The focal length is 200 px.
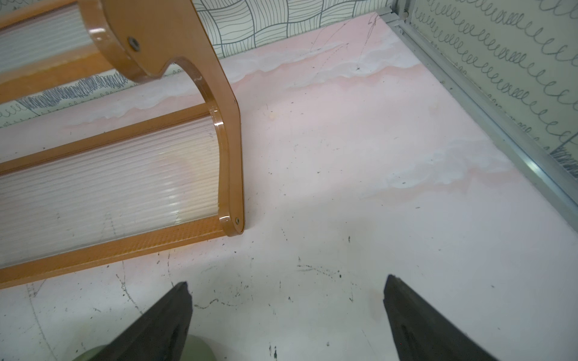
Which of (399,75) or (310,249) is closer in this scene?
(310,249)

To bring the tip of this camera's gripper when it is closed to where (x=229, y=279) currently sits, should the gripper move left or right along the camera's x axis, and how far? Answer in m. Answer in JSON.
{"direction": "left", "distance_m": 0.053}

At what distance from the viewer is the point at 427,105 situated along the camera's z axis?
24.3cm

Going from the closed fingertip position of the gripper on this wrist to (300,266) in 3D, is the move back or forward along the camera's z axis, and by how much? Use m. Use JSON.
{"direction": "forward", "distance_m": 0.087}

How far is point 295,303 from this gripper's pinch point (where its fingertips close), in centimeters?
8.8

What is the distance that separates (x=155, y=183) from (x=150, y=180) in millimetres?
11

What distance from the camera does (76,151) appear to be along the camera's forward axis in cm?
31.0

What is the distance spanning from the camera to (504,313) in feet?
0.463

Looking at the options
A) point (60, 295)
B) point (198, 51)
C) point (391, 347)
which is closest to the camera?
point (391, 347)

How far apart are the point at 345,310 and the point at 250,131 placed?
0.220 m

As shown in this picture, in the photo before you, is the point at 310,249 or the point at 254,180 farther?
the point at 254,180

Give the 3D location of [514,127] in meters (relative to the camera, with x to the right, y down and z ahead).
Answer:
(0.285, -0.057, 0.251)

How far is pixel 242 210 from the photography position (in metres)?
0.212

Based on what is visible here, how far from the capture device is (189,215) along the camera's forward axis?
0.228 m

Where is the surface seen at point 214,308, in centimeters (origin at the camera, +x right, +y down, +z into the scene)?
(-6.3, 10.9, 17.9)

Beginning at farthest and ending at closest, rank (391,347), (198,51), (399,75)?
(399,75) > (198,51) > (391,347)

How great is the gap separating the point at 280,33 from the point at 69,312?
49.1 centimetres

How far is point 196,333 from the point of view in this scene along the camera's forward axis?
172mm

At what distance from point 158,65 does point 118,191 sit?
9.00 inches

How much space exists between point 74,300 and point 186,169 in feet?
0.541

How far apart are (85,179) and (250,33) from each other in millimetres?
362

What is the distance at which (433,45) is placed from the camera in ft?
1.183

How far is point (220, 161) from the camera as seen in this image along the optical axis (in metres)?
0.205

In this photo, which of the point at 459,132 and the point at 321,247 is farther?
the point at 459,132

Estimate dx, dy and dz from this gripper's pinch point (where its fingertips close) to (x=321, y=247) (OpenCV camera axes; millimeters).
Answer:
(33, 10, 91)

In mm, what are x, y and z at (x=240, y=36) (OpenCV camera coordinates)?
(-91, -258, 400)

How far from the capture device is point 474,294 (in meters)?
0.149
